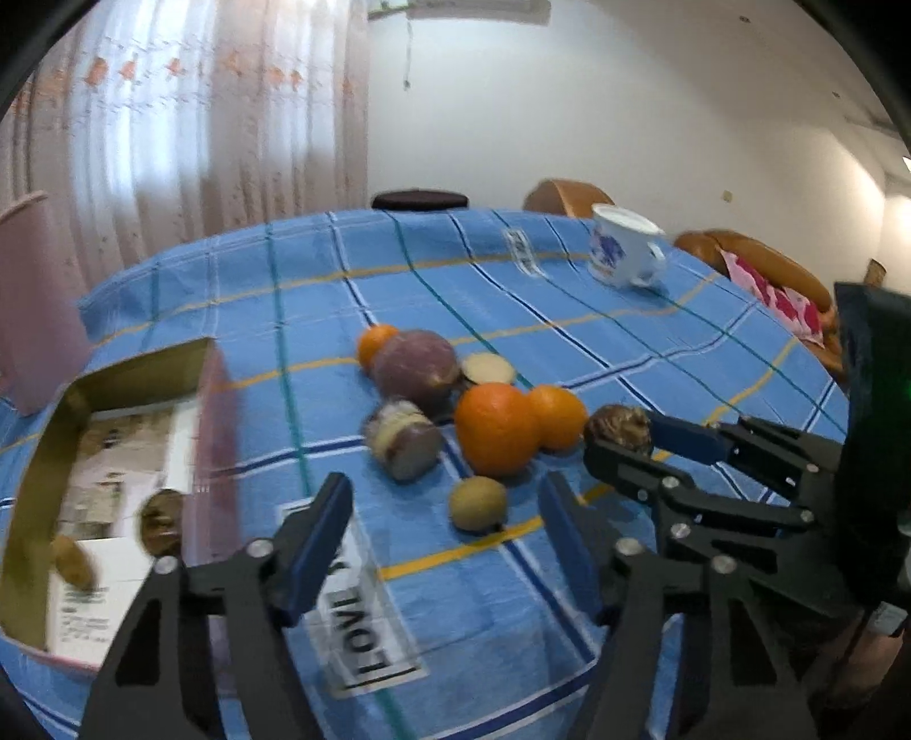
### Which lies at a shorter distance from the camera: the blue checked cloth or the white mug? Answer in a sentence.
Depth-wise, of the blue checked cloth and the white mug, the nearer is the blue checked cloth.

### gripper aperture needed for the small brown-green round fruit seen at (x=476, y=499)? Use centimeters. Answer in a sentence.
To fit around the small brown-green round fruit seen at (x=476, y=499), the fingers should spread 2.6 centimeters.

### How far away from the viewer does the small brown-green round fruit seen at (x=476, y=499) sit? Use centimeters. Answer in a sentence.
In camera coordinates, the small brown-green round fruit seen at (x=476, y=499) has a depth of 14.6 centimeters.

